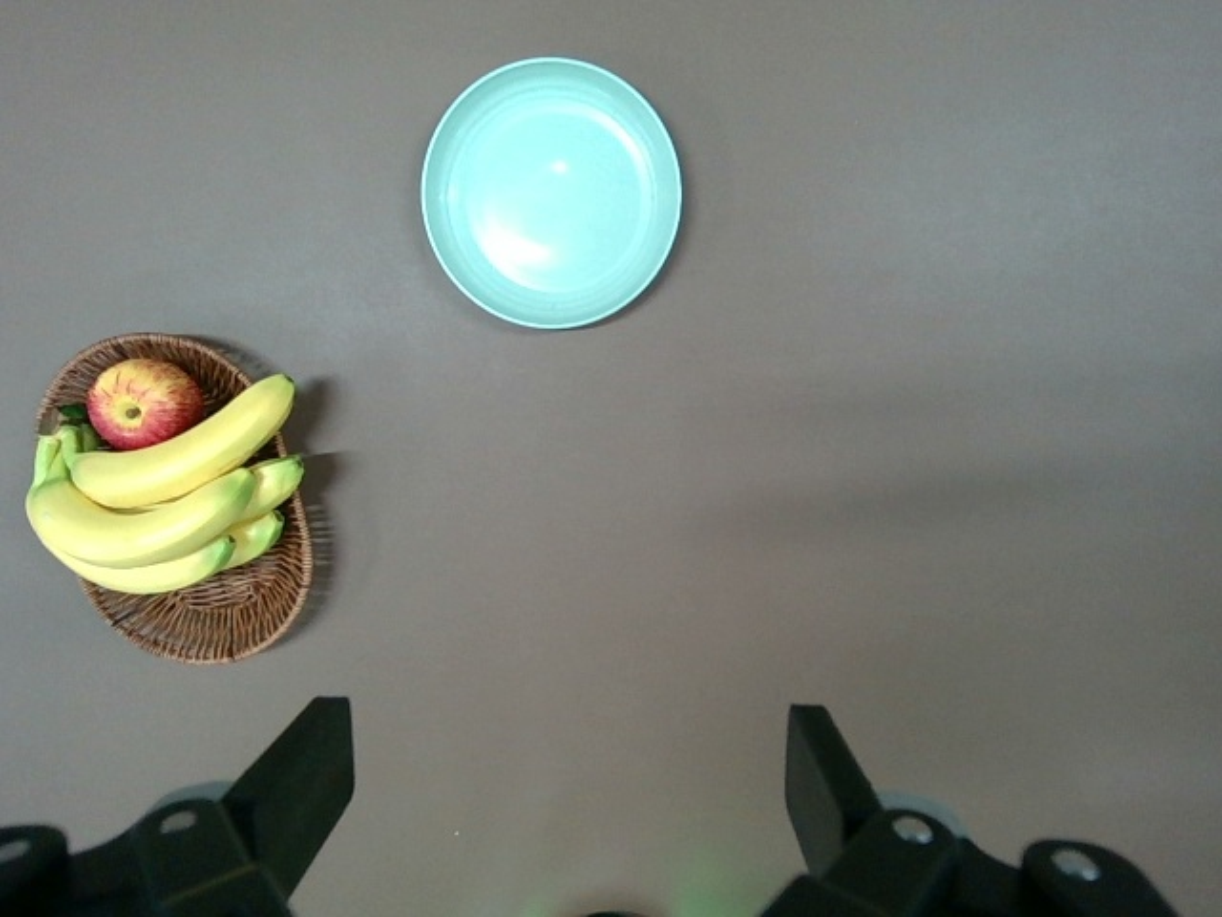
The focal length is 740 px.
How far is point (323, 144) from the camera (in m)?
0.58
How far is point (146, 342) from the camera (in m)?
0.58
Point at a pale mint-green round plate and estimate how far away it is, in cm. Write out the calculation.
Position in the image: (548, 182)
Endpoints: (551, 58), (551, 327)
Size in the image = 327 - 58 = 269 px
Physical size ~ 19.8 cm
Depth = focal length * physical size / size in the image = 740 * 19.8 / 269 = 54.5 cm
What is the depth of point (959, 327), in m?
0.60
